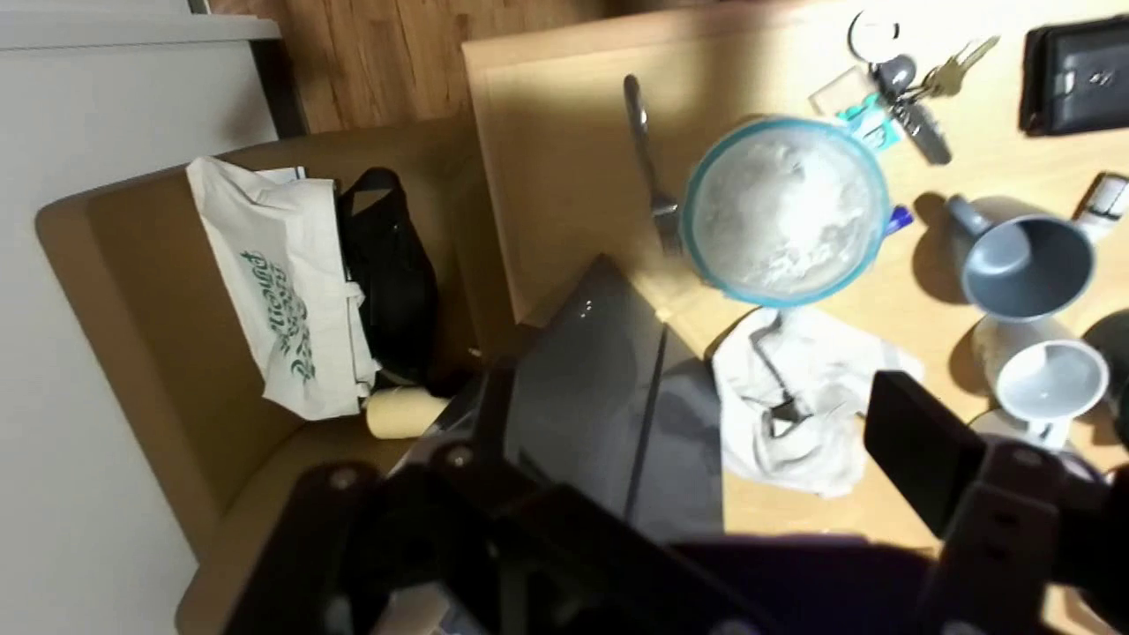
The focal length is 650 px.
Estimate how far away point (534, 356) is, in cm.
42.2
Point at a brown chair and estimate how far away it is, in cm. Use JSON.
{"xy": [159, 353], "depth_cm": 101.0}
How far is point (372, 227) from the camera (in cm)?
100.5
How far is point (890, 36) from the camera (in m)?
0.512
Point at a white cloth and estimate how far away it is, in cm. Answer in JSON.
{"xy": [803, 396], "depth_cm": 62.4}
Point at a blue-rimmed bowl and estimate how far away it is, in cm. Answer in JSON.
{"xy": [784, 211], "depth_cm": 53.4}
